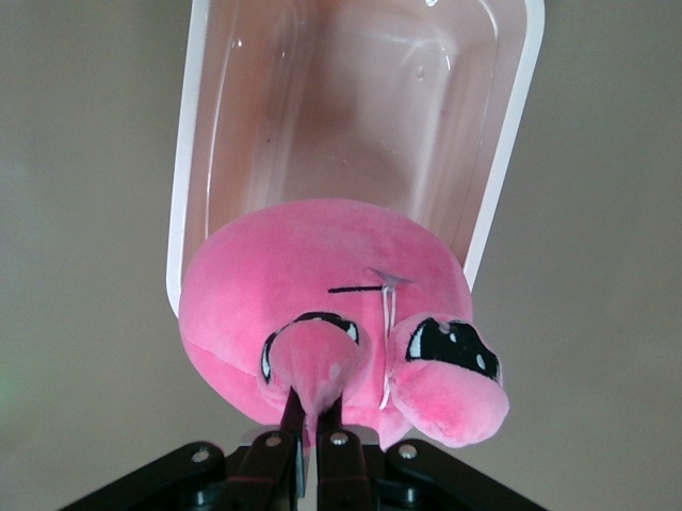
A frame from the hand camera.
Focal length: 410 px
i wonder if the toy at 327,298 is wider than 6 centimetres yep
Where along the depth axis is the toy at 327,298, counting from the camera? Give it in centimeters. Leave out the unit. 18.8
